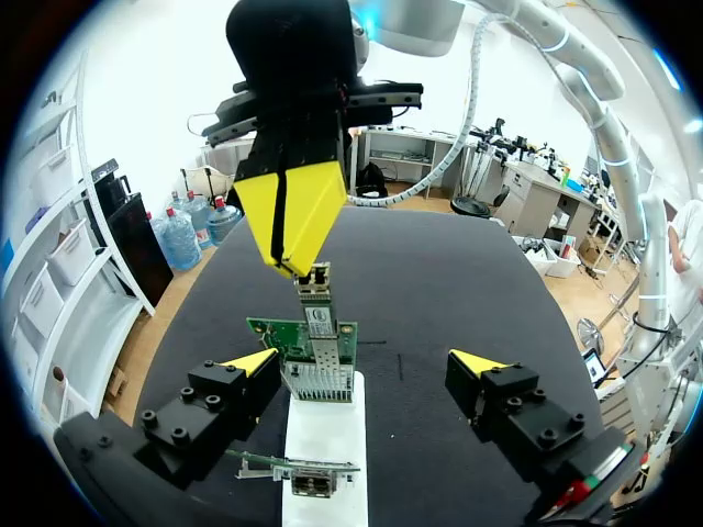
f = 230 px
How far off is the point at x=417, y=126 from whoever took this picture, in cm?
227.6 cm.
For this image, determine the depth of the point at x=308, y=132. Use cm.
9.7 cm.
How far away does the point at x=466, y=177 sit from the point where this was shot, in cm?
223.4 cm.
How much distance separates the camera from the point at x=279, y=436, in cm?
17.9 cm.
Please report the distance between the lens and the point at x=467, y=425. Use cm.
19.5 cm.
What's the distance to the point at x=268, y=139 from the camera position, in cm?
10.2 cm.
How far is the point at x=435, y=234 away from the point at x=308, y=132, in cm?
43.7 cm.
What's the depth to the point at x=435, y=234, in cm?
49.1 cm.
